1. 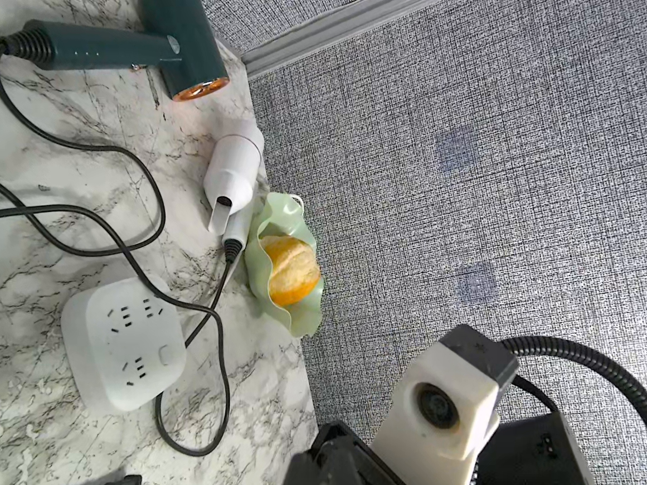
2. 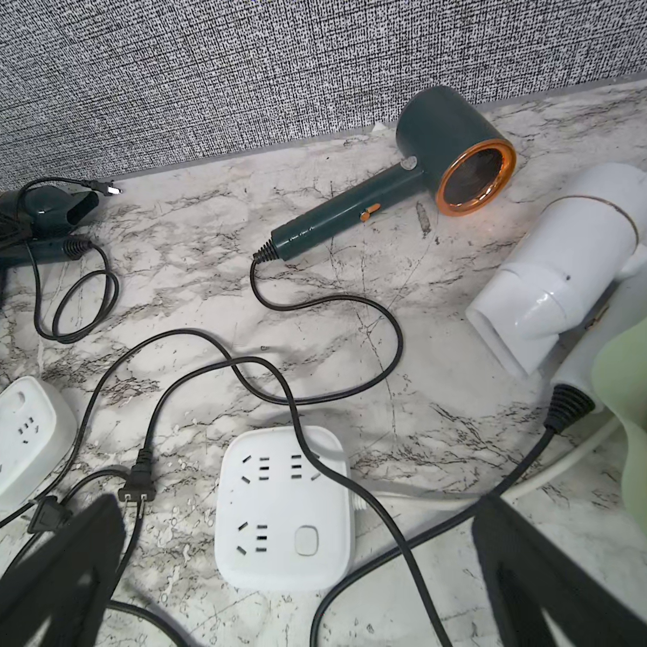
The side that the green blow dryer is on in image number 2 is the right.
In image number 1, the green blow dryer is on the left.
